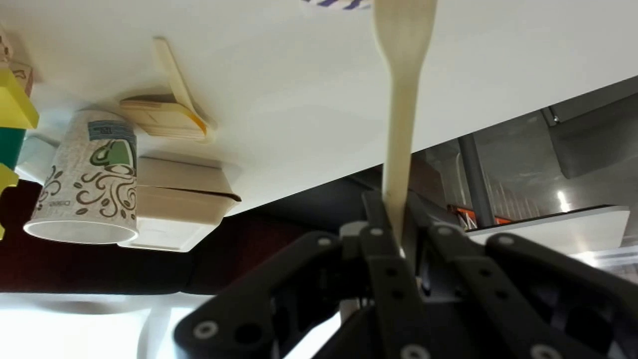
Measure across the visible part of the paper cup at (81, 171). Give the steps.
Physical span ≈ 12.8 cm
Endpoints: (81, 111), (81, 243)
Apparent span = 243 − 111 = 132 px
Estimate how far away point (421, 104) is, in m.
0.38
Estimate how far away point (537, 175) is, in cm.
290.3
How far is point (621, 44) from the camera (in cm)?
30.5
